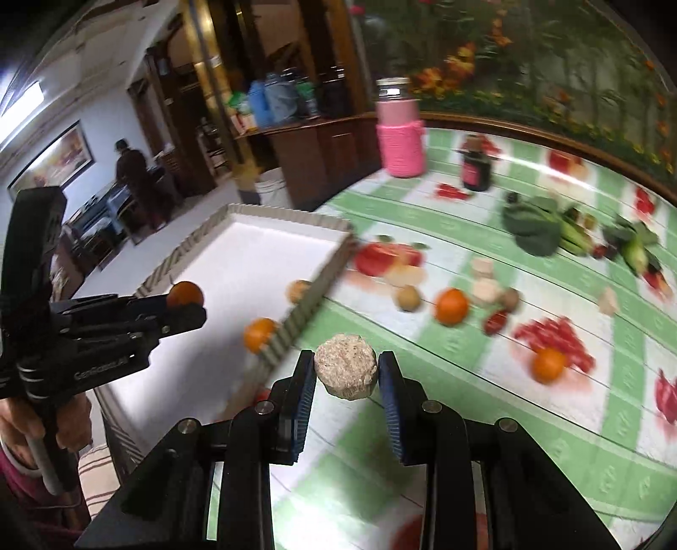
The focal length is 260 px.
camera distance: the beige puck seen at x=345, y=372 less than the spot at pixel x=275, y=240? (Y/N)
Answer:
Y.
Compute the depth of the spot at pixel x=180, y=156 in camera coordinates. [cm]
Answer:
269.3cm.
the depth at the spot at pixel x=192, y=396? [cm]
Answer:
19.9cm.
Please tell me the depth of the spot at pixel x=566, y=259 as seen from the camera. [cm]
Answer:
23.3cm.
What's the z-distance of the spot at pixel x=150, y=199 from the camera? [cm]
Answer:
240.0cm.
Roughly how far is the beige puck seen at x=345, y=372 from the spot at pixel x=150, y=199 in the actual scene? [cm]
Answer:
352.3cm.
Roughly how far is the spot at pixel x=180, y=156 from the spot at pixel x=275, y=240 in the actual scene? [cm]
Answer:
368.3cm.
